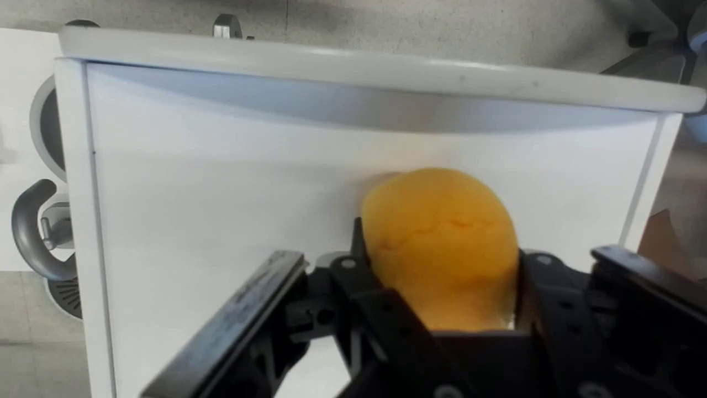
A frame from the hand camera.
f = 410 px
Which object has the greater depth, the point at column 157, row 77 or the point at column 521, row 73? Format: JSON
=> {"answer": "point at column 157, row 77"}
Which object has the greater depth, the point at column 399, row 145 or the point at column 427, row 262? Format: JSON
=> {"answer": "point at column 399, row 145"}
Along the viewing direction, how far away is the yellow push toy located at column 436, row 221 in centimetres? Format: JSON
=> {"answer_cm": 14}
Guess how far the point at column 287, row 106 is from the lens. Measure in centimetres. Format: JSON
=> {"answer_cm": 15}
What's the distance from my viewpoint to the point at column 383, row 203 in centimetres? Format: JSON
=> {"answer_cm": 15}
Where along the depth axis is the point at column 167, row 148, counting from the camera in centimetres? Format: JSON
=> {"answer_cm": 15}
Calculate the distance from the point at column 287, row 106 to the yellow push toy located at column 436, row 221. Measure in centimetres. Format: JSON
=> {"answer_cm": 7}
